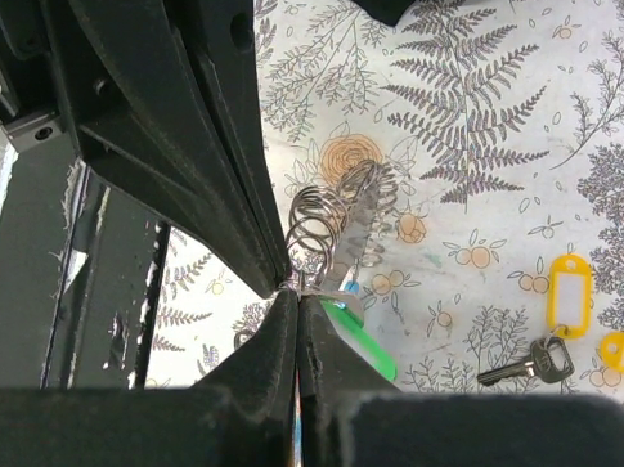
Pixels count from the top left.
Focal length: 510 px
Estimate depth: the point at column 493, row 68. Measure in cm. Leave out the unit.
32.5

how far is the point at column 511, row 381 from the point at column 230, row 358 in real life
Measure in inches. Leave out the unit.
9.3

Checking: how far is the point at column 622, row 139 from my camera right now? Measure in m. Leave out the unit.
0.304

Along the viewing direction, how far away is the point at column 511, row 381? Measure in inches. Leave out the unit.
11.1

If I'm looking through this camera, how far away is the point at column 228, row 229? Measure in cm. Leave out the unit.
15.1

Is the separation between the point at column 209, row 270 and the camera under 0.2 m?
no

